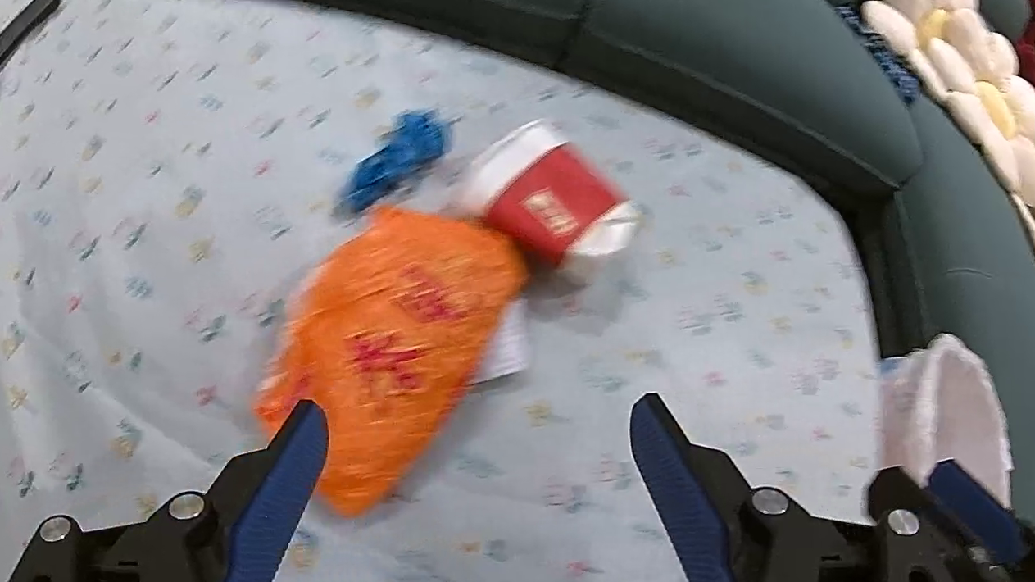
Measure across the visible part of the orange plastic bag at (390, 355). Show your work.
Real span ≈ 8.3 cm
Endpoints: (298, 302), (460, 396)
Apparent span = √((460 - 298)² + (396 - 302)²) = 187 px
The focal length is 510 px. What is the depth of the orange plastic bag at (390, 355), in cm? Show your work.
Distance from the camera = focal length · real span / apparent span = 510 · 8.3 / 187 = 22.6 cm
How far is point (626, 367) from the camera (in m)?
0.266
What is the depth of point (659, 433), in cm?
9.9
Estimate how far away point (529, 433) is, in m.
0.238
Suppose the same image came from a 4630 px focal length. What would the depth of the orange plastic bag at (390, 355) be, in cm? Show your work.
Distance from the camera = focal length · real span / apparent span = 4630 · 8.3 / 187 = 205.5 cm
